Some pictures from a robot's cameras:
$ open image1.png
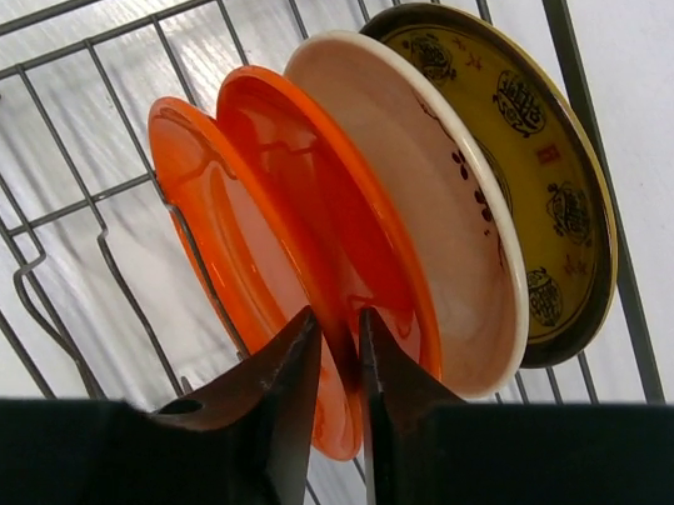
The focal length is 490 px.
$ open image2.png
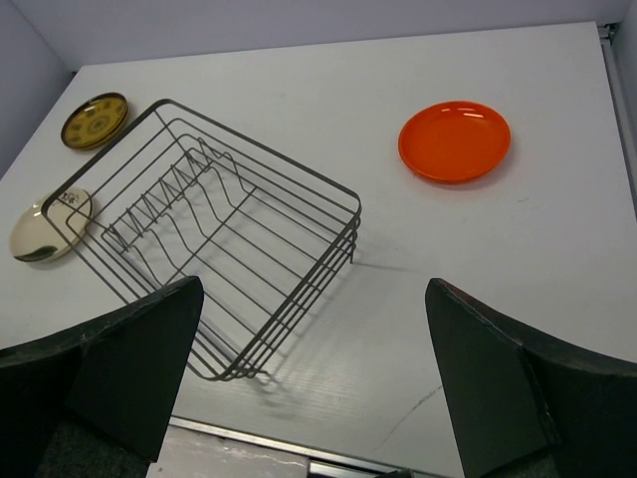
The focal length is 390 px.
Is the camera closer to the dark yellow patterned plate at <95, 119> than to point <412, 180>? no
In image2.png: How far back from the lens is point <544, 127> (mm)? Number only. 559
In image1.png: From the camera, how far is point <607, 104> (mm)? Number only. 280
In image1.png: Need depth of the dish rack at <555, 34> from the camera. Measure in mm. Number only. 267
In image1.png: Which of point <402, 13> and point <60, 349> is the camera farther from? point <60, 349>
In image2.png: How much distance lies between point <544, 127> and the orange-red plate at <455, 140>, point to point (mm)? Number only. 127
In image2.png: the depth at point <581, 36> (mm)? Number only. 632
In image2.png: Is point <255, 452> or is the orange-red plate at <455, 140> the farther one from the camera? orange-red plate at <455, 140>
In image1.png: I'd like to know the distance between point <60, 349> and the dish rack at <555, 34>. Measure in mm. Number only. 318
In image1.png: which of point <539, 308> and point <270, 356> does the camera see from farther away point <539, 308>
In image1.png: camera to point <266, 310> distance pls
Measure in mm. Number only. 197
